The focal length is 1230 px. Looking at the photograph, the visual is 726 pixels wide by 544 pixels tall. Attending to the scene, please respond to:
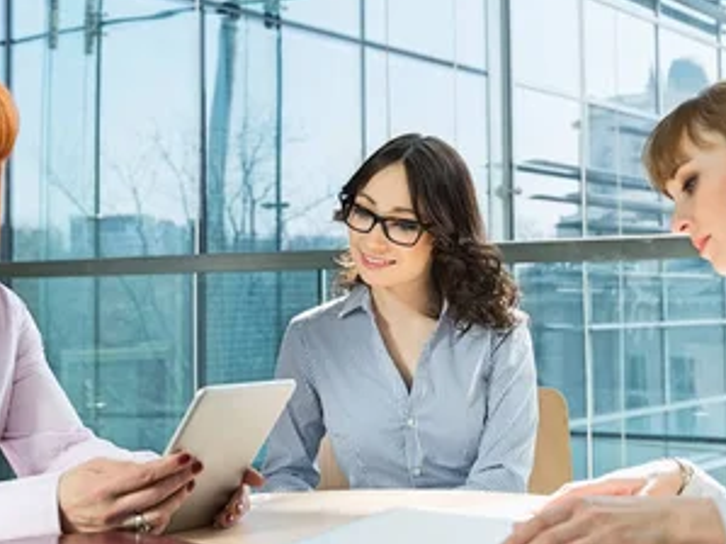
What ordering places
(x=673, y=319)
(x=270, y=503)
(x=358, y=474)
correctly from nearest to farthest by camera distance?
(x=270, y=503)
(x=358, y=474)
(x=673, y=319)

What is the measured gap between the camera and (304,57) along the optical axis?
8706 mm

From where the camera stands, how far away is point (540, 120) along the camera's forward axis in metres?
8.73

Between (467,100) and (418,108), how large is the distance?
14.8 inches

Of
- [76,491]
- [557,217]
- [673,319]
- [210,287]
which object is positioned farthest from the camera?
[557,217]

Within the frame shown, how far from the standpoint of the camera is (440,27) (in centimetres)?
926

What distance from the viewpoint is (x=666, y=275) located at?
582 cm

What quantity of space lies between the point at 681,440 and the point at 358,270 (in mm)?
3111

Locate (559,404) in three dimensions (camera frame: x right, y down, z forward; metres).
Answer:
(0.38, 0.26, 2.40)

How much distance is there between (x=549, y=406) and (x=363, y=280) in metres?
0.45

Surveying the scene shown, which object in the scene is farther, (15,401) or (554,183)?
(554,183)

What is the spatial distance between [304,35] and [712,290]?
4.23 meters

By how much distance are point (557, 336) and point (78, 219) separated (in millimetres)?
3169

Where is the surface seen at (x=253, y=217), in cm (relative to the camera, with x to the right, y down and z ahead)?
(-75, -38, 842)

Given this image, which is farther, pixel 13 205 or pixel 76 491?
pixel 13 205

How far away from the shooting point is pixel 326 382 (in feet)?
7.81

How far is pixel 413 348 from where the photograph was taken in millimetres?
2412

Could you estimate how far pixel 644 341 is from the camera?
591 centimetres

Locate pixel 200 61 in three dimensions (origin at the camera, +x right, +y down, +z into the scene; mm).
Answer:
(-1058, -1368, 7975)

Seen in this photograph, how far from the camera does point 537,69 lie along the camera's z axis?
28.8 ft

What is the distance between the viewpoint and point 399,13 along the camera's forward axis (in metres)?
9.27

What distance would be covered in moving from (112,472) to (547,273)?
4.92 metres

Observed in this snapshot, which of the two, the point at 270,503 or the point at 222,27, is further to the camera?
the point at 222,27
